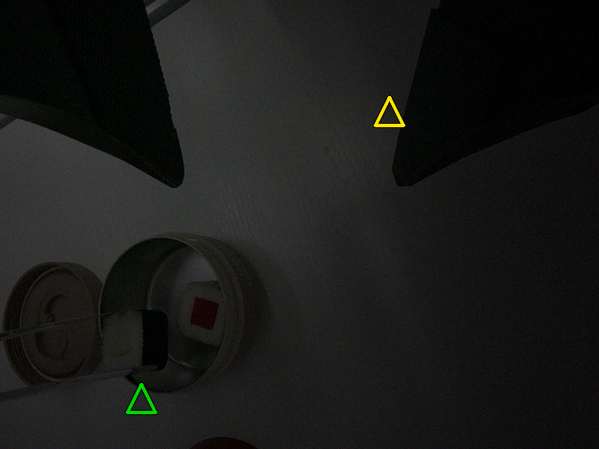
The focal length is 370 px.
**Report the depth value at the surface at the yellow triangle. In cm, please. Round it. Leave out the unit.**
27

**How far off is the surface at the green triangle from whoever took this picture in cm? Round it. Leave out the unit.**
31

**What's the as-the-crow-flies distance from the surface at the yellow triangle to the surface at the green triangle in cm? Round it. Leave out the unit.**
31

